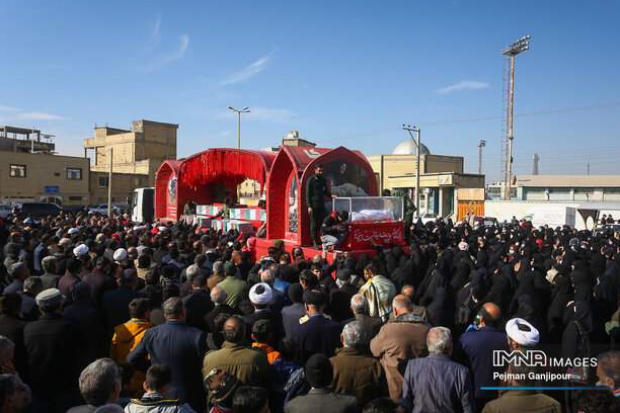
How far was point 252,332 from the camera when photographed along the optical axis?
11.3ft

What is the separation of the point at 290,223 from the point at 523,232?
24.5ft

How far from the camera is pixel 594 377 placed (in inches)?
145

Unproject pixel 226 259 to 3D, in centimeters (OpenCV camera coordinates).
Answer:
(-158, 101, 795)

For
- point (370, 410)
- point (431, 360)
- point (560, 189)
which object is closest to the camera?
point (370, 410)

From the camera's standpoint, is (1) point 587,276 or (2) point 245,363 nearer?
(2) point 245,363

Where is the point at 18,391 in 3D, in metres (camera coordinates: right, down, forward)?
(-1.53, 0.98, 2.27)

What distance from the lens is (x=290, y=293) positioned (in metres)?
4.46

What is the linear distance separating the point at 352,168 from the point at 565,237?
6.61 m

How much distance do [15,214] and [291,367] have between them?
2087 centimetres

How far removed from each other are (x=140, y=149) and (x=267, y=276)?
44.5 metres

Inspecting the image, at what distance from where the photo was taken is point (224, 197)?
799 inches

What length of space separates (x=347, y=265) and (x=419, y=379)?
4.23 meters

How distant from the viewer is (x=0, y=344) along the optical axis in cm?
279

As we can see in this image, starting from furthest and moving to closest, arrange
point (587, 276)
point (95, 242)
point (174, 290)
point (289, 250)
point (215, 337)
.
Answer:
point (289, 250) → point (95, 242) → point (587, 276) → point (174, 290) → point (215, 337)

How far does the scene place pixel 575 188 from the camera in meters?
40.6

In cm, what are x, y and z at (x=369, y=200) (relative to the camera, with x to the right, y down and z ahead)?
(148, -14, 1019)

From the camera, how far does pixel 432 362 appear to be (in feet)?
9.38

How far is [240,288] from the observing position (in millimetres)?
5066

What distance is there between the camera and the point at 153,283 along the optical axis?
17.1 ft

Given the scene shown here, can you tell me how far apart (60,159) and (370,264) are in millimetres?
36809

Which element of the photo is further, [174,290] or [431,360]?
[174,290]

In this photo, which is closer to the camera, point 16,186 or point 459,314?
point 459,314
